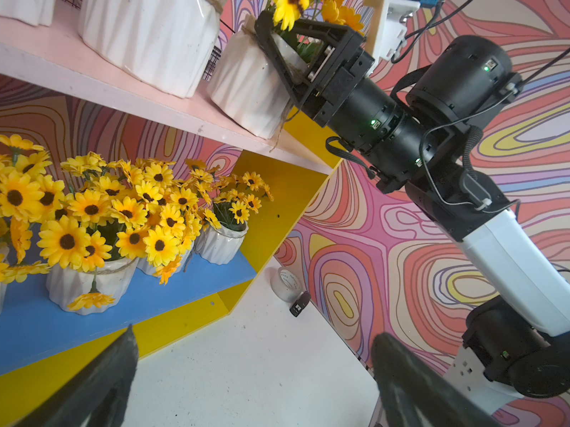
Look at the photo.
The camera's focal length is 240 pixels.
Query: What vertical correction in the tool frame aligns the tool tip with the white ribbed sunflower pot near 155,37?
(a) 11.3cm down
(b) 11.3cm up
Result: b
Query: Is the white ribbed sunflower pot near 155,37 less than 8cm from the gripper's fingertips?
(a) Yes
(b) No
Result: b
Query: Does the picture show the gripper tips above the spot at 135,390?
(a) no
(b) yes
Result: b
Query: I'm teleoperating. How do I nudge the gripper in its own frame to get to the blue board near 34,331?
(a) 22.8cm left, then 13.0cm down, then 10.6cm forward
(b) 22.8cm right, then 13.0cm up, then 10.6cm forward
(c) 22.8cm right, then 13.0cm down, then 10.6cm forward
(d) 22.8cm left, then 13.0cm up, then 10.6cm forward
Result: a
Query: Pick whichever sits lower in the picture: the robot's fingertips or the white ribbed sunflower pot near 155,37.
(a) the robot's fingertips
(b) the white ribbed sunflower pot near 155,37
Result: a
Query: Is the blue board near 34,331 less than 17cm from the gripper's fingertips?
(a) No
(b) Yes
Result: a
